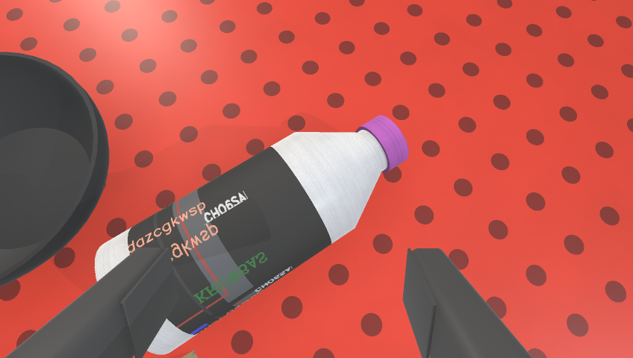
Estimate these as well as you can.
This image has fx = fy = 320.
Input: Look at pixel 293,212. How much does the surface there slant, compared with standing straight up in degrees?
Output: 67°
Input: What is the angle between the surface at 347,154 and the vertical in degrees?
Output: 60°
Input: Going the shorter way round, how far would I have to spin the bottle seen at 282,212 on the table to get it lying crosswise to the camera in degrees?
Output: 33°
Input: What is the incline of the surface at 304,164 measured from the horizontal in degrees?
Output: 8°
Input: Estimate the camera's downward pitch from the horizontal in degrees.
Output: 72°
